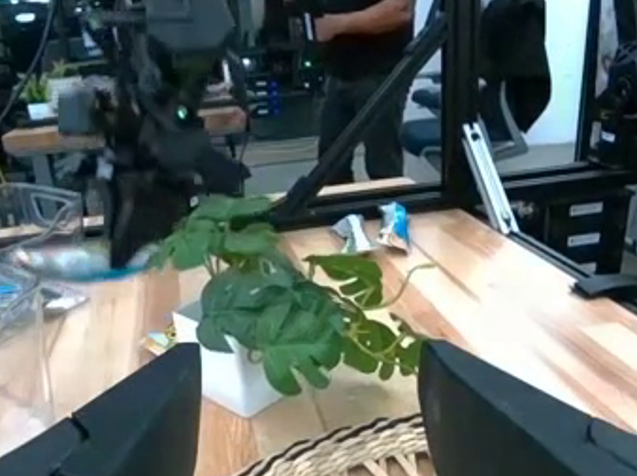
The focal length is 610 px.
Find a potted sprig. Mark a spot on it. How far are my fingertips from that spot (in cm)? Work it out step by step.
Where the fingertips would meet: pixel (315, 373), depth: about 11.0 cm
Potted sprig: pixel (285, 324), depth: about 33.3 cm
Ahead = object depth - fingertip depth = 33.3 - 11.0 = 22.3 cm
Right of the fingertips: about 0.4 cm
Down from the fingertips: about 1.3 cm
Distance = sqrt(ahead^2 + right^2 + down^2) = sqrt(22.3^2 + 0.4^2 + 1.3^2) = 22.3 cm
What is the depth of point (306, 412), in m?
0.408
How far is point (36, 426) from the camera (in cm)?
42.2
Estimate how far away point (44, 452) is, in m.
0.066
